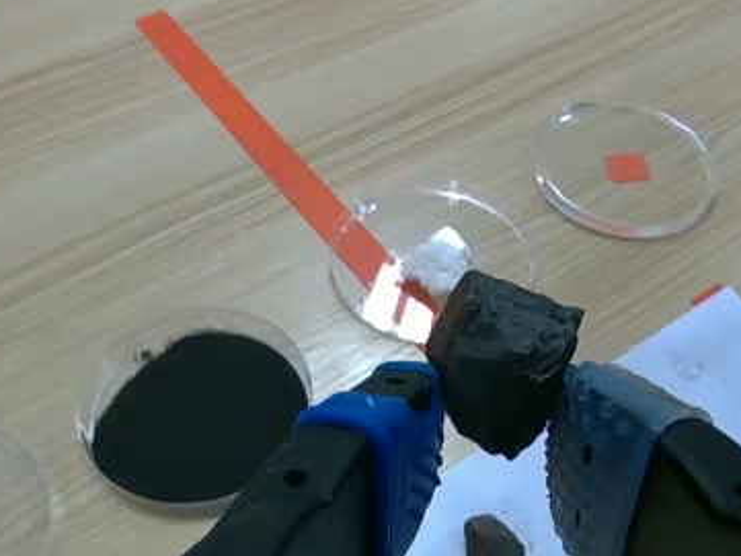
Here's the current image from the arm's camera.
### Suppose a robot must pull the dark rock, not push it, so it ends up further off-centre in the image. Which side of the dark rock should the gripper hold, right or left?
Right.

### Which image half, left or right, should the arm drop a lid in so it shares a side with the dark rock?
Right.

